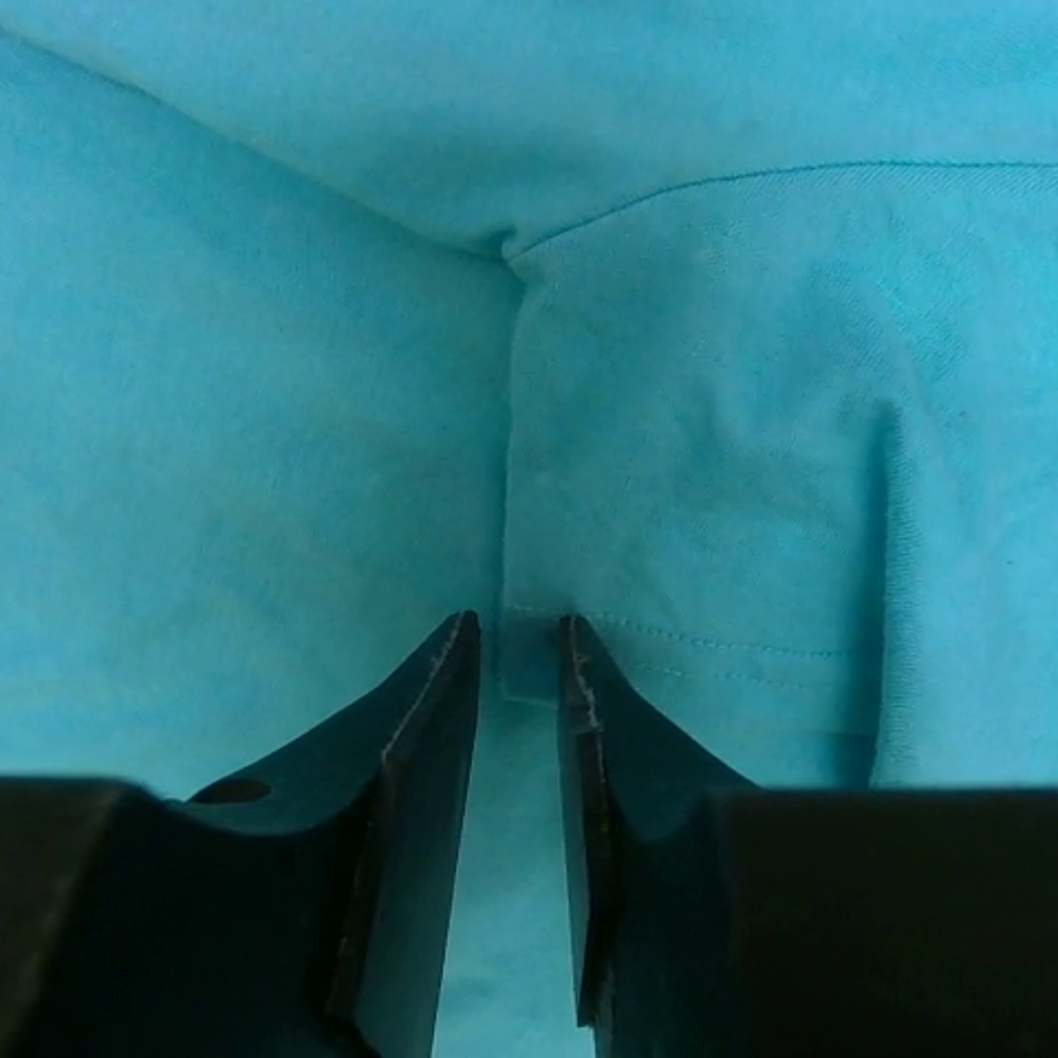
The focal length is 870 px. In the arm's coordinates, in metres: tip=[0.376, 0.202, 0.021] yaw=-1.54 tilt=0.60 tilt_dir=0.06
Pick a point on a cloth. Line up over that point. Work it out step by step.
Cloth: pixel (803, 342)
Where the gripper would land: (515, 638)
Error right in the image ≈ 0.042 m
Error up in the image ≈ 0.051 m
Image right, in the arm's axes = (cos(yaw), sin(yaw)) = (cos(-1.54), sin(-1.54)) = (0.031, -1.000)
Image up, in the arm's axes = (-sin(yaw), cos(yaw)) = (1.000, 0.031)
Move = error right × image right + error up × image up = 0.042 × (0.031, -1.000) + 0.051 × (1.000, 0.031) = (0.052, -0.040) m
Target = tip + move = (0.376, 0.202) + (0.052, -0.040) = (0.428, 0.162) m
Length of the move = √(0.052² + (-0.040)²) = 0.066 m
Lined up already (within 0.02 m)? 0.066 ≥ 0.02, so no
